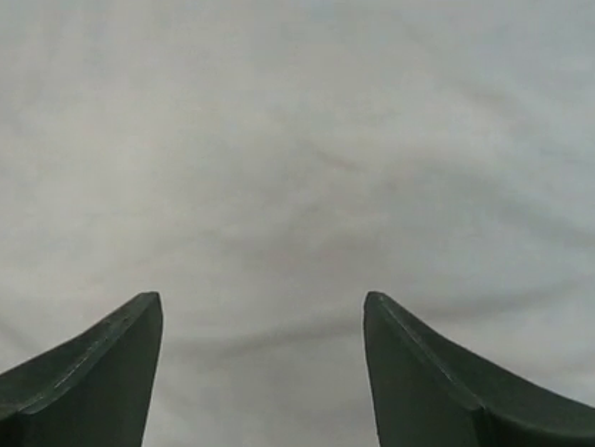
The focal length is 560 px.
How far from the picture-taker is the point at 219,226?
0.24 meters

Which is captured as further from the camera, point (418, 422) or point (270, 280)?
point (270, 280)

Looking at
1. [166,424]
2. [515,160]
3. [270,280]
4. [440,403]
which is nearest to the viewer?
[440,403]

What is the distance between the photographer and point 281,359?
24.9cm

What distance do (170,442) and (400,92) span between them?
0.629 ft

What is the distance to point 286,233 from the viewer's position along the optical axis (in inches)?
9.45

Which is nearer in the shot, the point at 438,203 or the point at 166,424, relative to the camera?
the point at 438,203

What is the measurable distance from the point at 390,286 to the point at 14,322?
0.18m

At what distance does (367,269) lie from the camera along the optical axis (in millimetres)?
236

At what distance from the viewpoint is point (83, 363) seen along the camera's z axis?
9.3 centimetres

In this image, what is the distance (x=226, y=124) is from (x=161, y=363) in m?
0.12

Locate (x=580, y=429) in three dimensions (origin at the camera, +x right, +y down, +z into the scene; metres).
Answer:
(0.032, 0.023, 0.065)

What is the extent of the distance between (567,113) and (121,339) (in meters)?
0.18

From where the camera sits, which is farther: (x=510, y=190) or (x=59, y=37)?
(x=59, y=37)

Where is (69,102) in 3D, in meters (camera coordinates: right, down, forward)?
(-0.103, -0.055, 0.248)

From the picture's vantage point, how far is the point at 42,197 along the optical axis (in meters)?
0.26

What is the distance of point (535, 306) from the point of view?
227 millimetres

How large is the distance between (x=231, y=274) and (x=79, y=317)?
8.2 cm

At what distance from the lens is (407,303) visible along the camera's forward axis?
23.6 centimetres

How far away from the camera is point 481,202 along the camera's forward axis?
224 millimetres

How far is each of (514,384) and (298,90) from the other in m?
0.17

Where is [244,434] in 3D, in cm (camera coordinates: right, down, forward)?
(-2.5, 9.8, 25.8)

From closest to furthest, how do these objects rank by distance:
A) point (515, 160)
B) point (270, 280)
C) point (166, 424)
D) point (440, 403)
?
point (440, 403)
point (515, 160)
point (270, 280)
point (166, 424)
